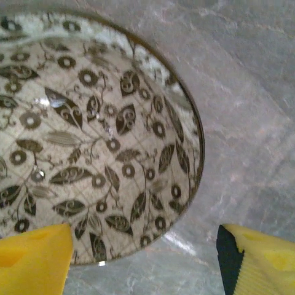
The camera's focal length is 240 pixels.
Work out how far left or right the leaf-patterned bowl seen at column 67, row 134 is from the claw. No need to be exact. In the left-right direction, the leaf-patterned bowl seen at column 67, row 134 is displaced from the claw by 0.04m left.
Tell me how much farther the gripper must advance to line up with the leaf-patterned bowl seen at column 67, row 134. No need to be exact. In the pointing direction, the distance still to close between the jaws and the leaf-patterned bowl seen at column 67, row 134 is 0.06m.
